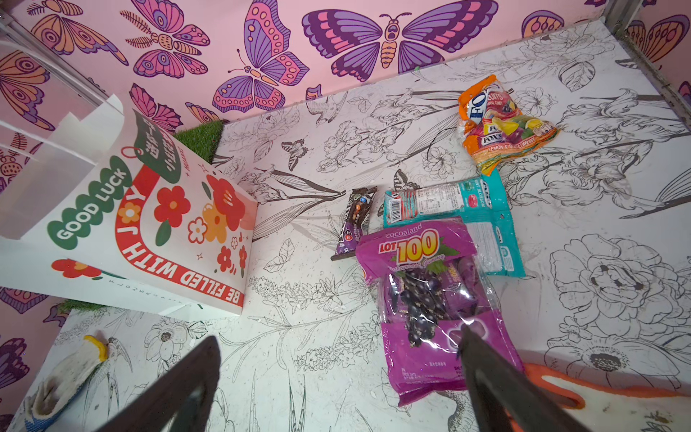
Prompt: If this photo were flipped top to bottom, would the purple packet @ (x=356, y=219) appear to the left or right of the teal packet @ (x=473, y=200)?
Response: left

Prompt: In the camera's view, which way, left or right, should the teal packet @ (x=473, y=200) be pushed to move it toward the gripper?
Response: left

